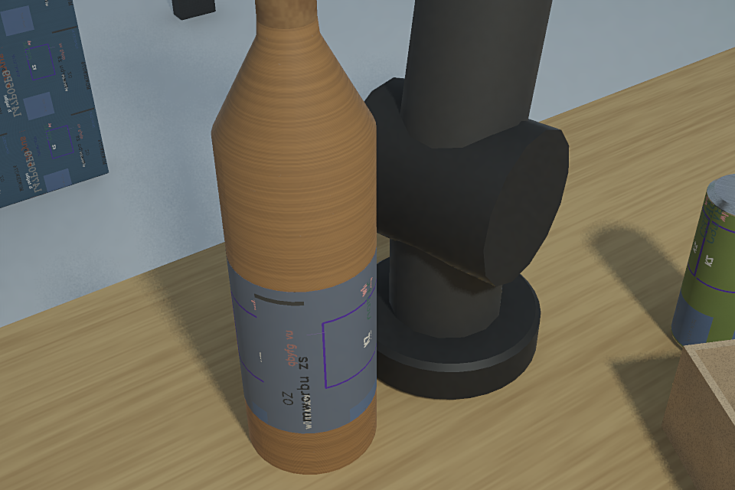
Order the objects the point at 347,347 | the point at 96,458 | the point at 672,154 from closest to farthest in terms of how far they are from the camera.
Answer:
the point at 347,347
the point at 96,458
the point at 672,154

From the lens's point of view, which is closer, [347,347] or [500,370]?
[347,347]

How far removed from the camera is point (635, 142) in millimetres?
920

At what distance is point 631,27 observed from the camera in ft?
8.944

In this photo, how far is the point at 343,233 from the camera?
1.587ft

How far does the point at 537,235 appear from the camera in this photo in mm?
612

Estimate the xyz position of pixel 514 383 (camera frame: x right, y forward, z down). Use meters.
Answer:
(0.106, 0.655, 0.099)

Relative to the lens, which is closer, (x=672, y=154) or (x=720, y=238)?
(x=720, y=238)

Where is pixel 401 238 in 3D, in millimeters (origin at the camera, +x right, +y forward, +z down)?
(22, 597, -4)

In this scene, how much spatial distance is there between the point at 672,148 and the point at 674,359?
0.310m

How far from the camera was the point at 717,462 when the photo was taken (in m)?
0.549

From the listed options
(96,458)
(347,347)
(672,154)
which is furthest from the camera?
(672,154)

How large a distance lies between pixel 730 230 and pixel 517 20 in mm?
211

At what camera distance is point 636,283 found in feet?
2.438

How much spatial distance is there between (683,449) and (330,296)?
26.5cm

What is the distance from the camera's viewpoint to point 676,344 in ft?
2.251

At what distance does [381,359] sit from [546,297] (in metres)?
0.166

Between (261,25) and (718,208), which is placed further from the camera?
(718,208)

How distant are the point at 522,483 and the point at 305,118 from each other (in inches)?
11.28

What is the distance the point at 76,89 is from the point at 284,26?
163.9cm

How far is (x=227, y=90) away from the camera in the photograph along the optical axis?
2.421 metres

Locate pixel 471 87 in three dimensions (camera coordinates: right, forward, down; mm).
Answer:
(61, 536, -93)

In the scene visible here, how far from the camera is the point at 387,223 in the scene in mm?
595
